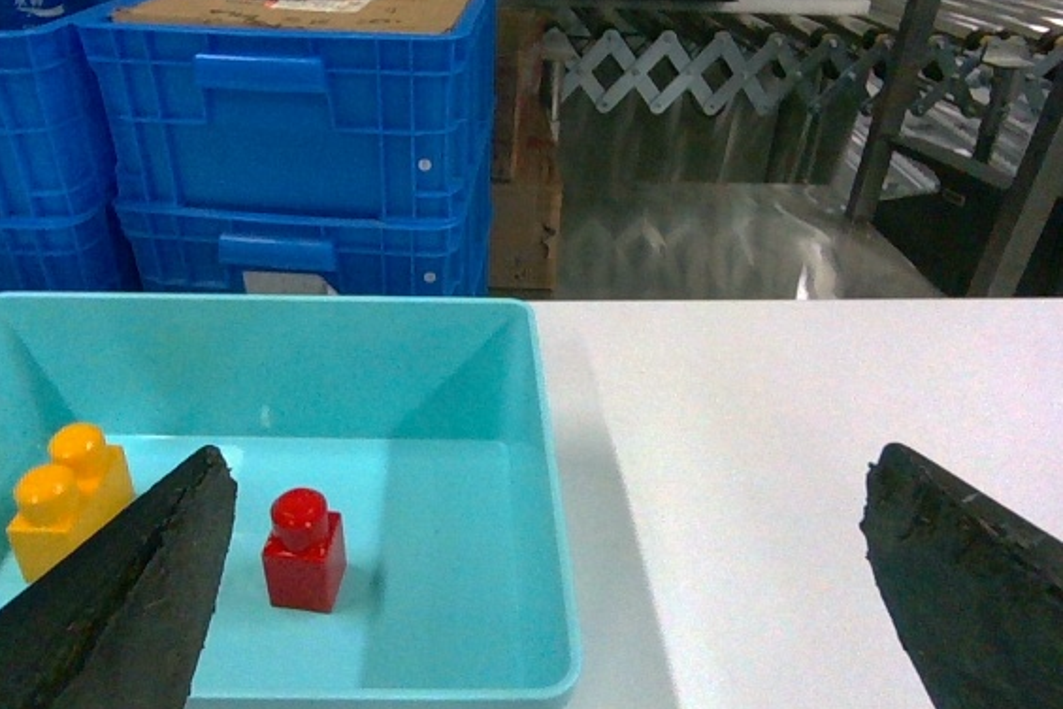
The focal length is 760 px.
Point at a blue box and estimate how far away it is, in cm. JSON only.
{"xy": [404, 408], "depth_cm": 46.6}
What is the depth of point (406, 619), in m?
0.366
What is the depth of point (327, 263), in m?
0.663
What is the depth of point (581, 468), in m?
0.463
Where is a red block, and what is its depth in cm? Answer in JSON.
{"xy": [302, 551], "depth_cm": 35.2}
